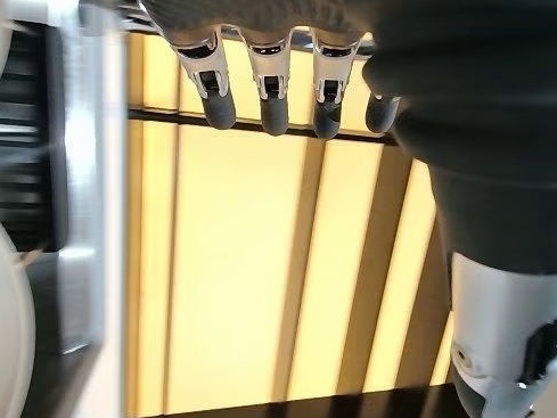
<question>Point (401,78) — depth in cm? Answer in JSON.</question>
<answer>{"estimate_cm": 5.7}</answer>
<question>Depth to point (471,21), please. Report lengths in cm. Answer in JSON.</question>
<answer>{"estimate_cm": 4.5}</answer>
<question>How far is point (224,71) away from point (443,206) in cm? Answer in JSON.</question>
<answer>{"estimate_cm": 11.6}</answer>
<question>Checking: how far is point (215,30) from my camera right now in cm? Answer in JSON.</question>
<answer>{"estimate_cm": 10.7}</answer>
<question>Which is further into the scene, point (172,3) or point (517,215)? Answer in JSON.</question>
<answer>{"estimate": "point (172,3)"}</answer>
